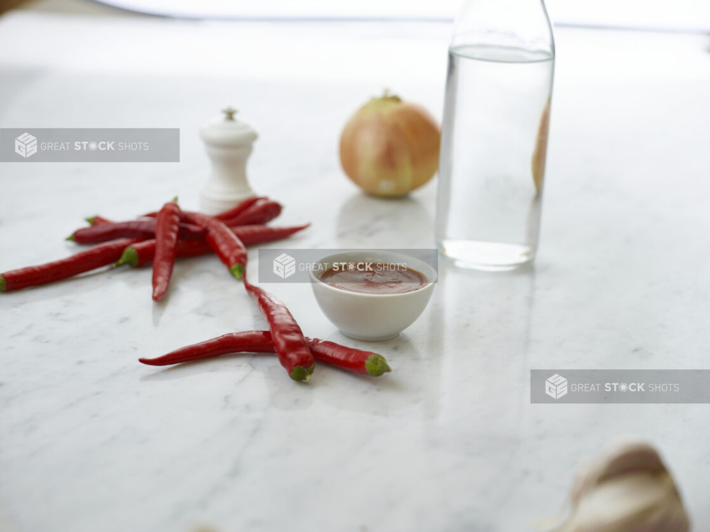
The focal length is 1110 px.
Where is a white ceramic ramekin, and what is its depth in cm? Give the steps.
Position in the image: (371, 305)
Endpoints: (316, 296), (429, 298)
Size in pixels = √((429 − 316)² + (298 − 296)²) = 113 px
Real size ≈ 7.3 cm
Distance from the camera = focal length × real size / size in pixels = 1110 × 7.3 / 113 = 71.7 cm
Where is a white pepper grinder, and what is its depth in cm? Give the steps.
Position in the image: (227, 162)
Endpoints: (220, 212), (232, 108)
Size in pixels = √((232 − 220)² + (212 − 108)²) = 105 px
Real size ≈ 8.5 cm
Distance from the camera = focal length × real size / size in pixels = 1110 × 8.5 / 105 = 89.9 cm
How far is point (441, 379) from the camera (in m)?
0.688
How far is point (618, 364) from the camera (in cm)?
70.9
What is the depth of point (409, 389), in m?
0.678
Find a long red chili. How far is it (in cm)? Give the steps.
Position in the image: (266, 345)
Endpoints: (140, 358), (385, 360)
Size in pixels = √((385 − 140)² + (360 − 358)²) = 245 px
Real size ≈ 15.3 cm
Distance from the camera = focal length × real size / size in pixels = 1110 × 15.3 / 245 = 69.3 cm
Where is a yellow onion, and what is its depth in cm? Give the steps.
Position in the image: (390, 146)
Endpoints: (343, 167), (437, 126)
Size in pixels = √((437 − 343)² + (167 − 126)²) = 103 px
Real size ≈ 8.7 cm
Distance from the camera = focal length × real size / size in pixels = 1110 × 8.7 / 103 = 93.8 cm
